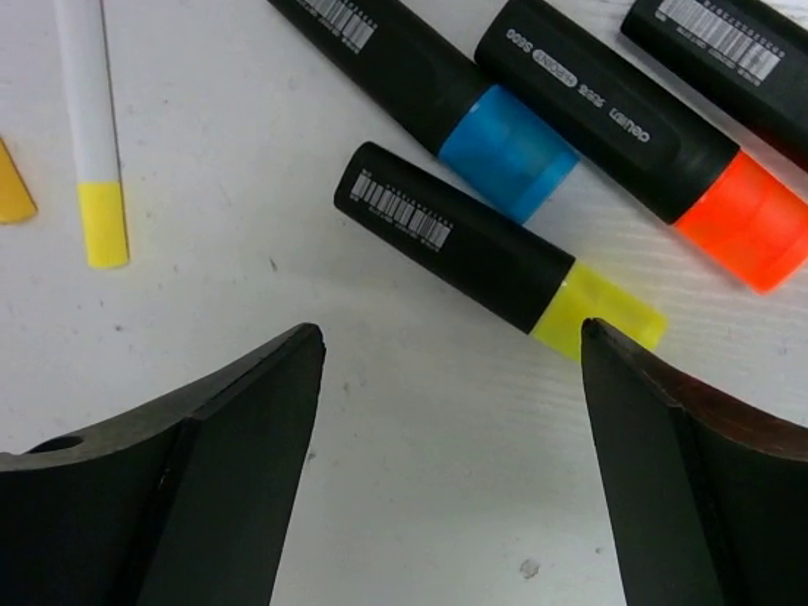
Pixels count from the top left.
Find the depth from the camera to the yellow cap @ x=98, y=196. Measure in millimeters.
197 millimeters.

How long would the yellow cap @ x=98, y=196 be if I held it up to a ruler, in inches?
1.2 inches.

